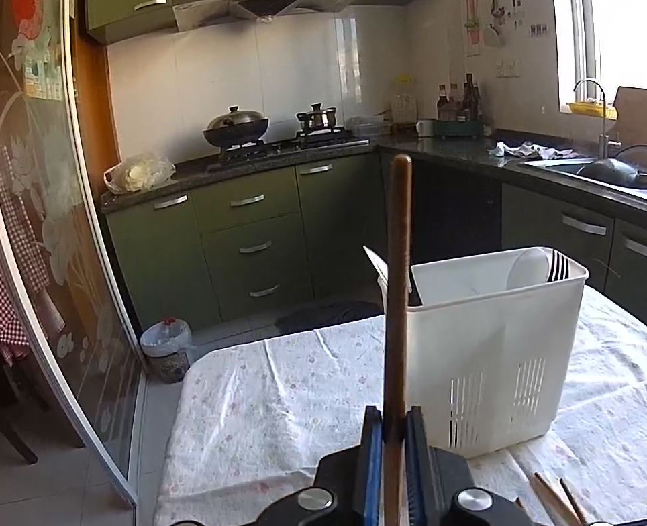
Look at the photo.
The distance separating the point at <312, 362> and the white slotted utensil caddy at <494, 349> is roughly 0.264 m.
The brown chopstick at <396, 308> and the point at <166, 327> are 1.899 m apart.
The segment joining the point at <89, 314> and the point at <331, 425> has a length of 1.294 m.
